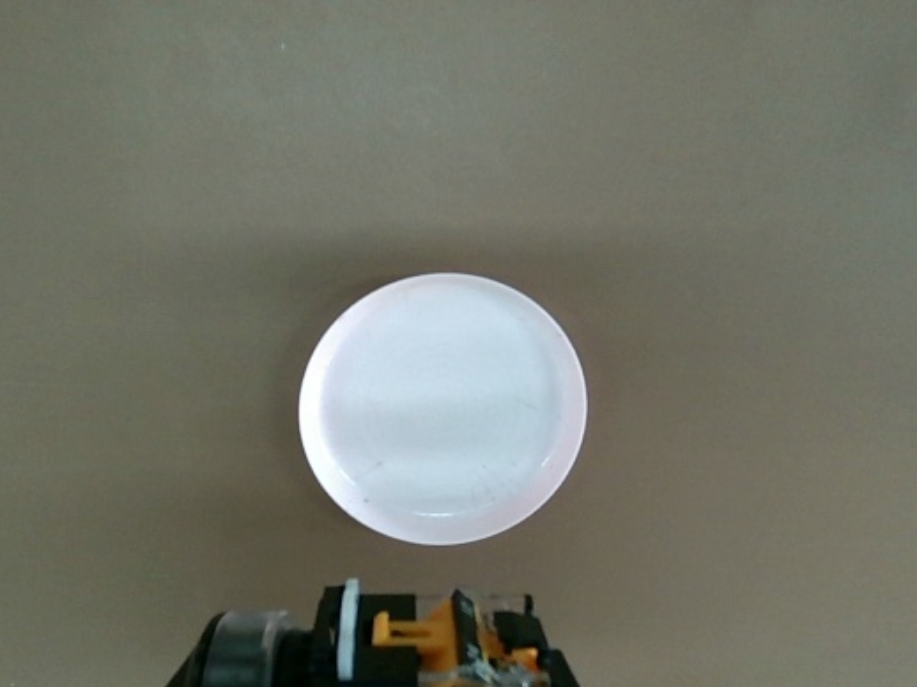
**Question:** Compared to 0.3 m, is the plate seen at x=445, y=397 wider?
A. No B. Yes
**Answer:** A

